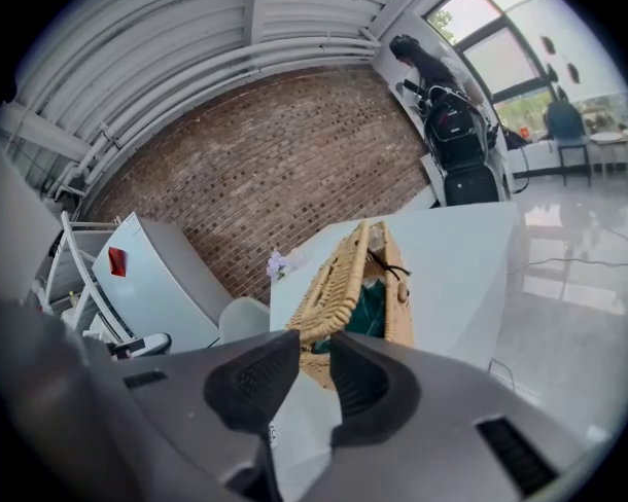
Taking depth into account, what's the distance between pixel (206, 162) and pixel (369, 305)? Roughly is fine. -> 168 cm
Taking depth into account, what's the distance between pixel (175, 306) and pixel (303, 235)? Roughly is fine. -> 113 cm
Taking depth into account, what's the distance between pixel (291, 127) and pixel (348, 115)? Roughly is fine. -> 74 cm
Guess how far pixel (348, 115) is from the lens. Roughly is fine. -> 149 cm
Would you say pixel (291, 127) is behind pixel (206, 162), depth-wise, from the camera's view? -> yes
Going by depth from the camera, is pixel (369, 305) the nearer one relative to pixel (175, 306)? -> yes
